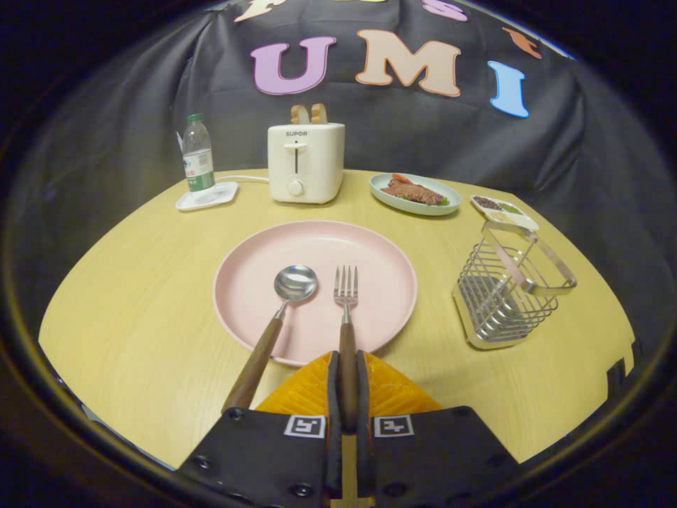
**Question:** The pink plate located at x=382, y=310 nearer to the lens than point x=264, y=176?
**Answer:** Yep

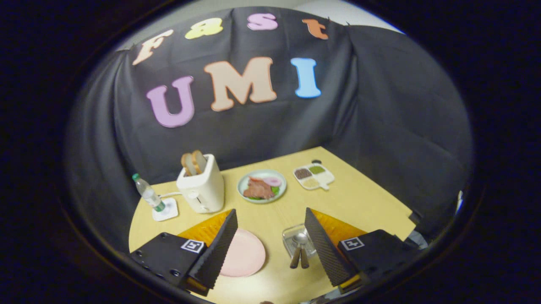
**Question:** The table located at x=363, y=198 nearer to the lens than point x=279, y=142?
**Answer:** Yep

